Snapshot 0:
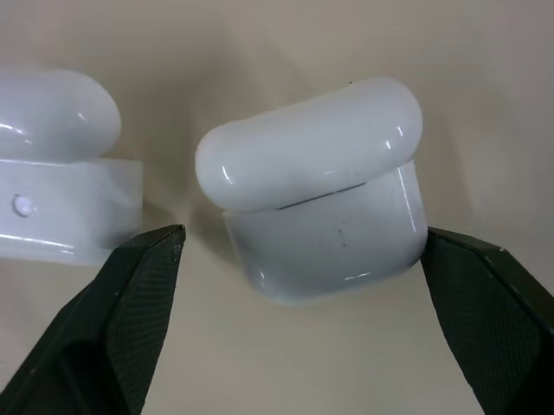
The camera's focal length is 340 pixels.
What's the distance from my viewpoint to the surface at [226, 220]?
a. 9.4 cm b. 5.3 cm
a
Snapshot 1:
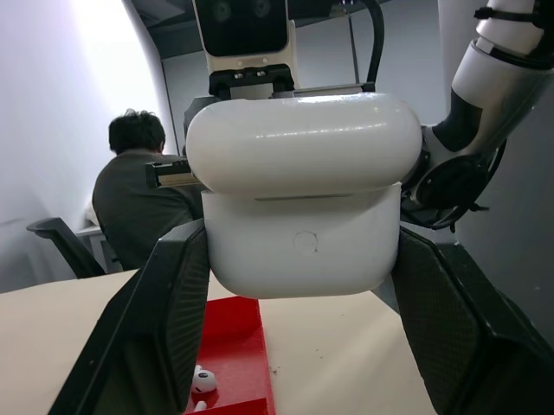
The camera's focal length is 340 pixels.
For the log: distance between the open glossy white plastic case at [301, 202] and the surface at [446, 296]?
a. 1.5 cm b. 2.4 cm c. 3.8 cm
c
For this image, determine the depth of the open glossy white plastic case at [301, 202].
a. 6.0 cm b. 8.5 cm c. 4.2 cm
b
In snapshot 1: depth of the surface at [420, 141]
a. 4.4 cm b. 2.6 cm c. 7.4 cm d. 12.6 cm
c
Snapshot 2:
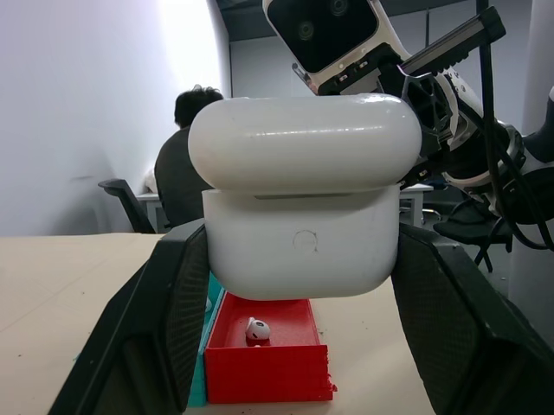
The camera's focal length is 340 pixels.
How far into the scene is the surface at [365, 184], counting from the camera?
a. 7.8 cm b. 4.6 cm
a
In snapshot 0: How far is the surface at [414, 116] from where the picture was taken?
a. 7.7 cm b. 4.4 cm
a
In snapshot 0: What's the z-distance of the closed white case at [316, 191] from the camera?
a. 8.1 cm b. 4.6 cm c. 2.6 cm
a
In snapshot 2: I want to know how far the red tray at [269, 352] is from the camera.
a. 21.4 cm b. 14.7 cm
a
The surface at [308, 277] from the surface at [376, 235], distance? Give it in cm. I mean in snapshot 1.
2.0 cm
